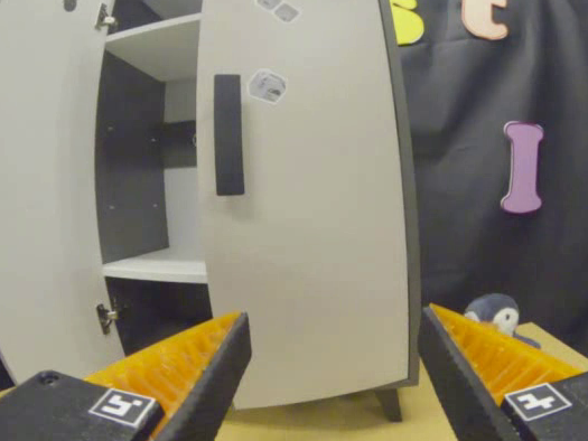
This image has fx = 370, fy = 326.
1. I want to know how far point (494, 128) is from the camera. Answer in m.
0.889 m
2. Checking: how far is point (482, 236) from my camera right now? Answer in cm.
94.1 cm
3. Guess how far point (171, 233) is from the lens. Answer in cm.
83.3 cm
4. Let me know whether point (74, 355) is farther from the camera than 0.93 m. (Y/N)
N
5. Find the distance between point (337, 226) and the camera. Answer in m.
0.471 m
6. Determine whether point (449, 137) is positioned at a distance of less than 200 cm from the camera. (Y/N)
Y
